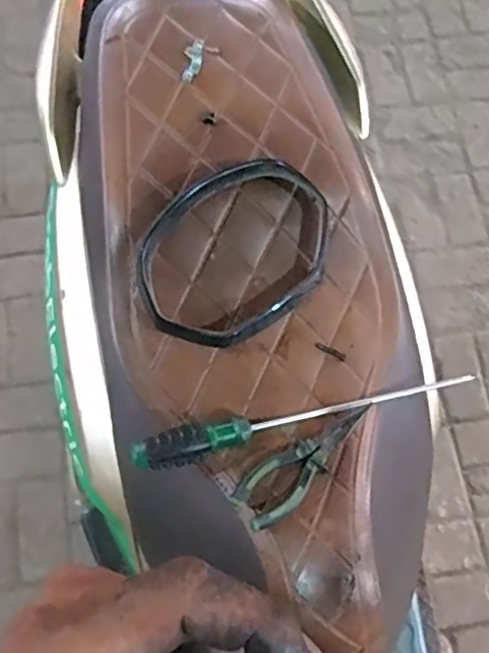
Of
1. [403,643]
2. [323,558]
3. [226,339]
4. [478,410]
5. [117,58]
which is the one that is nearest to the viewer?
[323,558]

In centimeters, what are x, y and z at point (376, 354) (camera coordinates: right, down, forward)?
(13.1, 2.9, 62.0)

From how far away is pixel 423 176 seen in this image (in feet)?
5.35

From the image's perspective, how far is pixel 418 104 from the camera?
1.74 m

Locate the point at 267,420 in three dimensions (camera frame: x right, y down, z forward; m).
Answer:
(0.022, 0.088, 0.572)

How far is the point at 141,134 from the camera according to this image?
2.052ft

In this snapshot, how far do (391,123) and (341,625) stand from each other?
4.876ft

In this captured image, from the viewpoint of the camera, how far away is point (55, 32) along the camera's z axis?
2.396ft

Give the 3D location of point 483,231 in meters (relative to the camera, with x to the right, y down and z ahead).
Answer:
(0.601, -0.235, 1.600)

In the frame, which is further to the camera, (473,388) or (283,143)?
(473,388)

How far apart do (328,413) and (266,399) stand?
0.197ft

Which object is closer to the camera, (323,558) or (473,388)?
(323,558)

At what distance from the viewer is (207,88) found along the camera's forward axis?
0.64 m

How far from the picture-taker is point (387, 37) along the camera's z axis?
1.83 metres

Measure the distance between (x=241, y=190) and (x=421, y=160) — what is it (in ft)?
4.04

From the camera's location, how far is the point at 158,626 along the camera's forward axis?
14.4cm

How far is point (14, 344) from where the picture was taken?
4.576 ft

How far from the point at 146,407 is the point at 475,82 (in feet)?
5.14

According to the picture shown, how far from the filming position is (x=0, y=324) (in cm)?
143.0

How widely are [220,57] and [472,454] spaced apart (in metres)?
1.07

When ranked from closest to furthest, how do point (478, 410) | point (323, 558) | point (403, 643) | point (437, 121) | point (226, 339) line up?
1. point (323, 558)
2. point (226, 339)
3. point (403, 643)
4. point (478, 410)
5. point (437, 121)

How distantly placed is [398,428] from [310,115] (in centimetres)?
34.9

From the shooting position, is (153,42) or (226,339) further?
(153,42)
